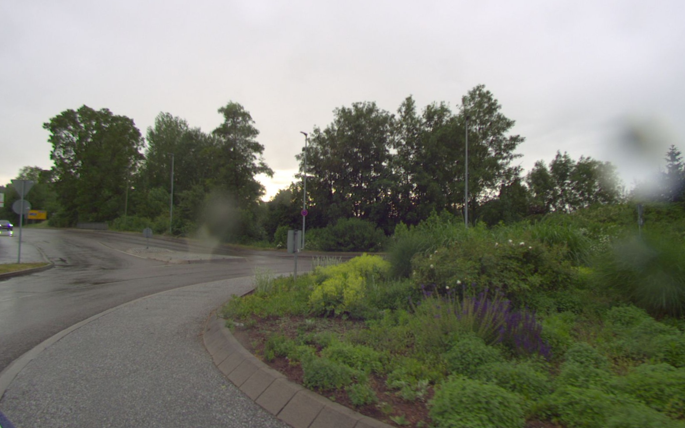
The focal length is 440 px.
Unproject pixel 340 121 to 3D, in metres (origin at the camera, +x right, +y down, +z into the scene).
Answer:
(-0.14, -6.85, 33.23)

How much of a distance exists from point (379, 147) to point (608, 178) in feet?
77.4

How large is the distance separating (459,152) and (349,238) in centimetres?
1092

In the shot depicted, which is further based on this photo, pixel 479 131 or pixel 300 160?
pixel 300 160

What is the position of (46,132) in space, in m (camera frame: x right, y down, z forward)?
(-48.20, -12.91, 70.42)

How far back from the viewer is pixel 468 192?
29.4 metres

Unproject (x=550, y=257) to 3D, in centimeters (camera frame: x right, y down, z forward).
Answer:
(297, 60, 628)

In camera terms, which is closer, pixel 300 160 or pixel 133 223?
pixel 300 160

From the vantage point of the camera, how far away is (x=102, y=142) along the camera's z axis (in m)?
68.8

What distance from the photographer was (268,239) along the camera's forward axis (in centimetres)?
4102

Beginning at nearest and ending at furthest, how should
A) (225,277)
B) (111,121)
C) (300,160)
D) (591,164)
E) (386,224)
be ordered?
1. (225,277)
2. (386,224)
3. (300,160)
4. (591,164)
5. (111,121)

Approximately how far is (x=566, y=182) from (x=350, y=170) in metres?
22.9

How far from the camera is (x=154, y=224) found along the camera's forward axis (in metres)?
57.1

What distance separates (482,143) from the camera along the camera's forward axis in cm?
3160

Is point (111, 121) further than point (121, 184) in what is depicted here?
No

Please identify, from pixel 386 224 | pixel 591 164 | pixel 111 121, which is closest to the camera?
pixel 386 224

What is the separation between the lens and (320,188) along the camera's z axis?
34211 mm

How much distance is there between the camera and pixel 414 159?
36.7 m

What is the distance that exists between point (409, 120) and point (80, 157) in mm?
57375

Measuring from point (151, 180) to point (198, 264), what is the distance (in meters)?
60.1

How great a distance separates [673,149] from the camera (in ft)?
112

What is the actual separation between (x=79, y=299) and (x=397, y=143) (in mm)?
28362

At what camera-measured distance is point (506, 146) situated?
32.4m
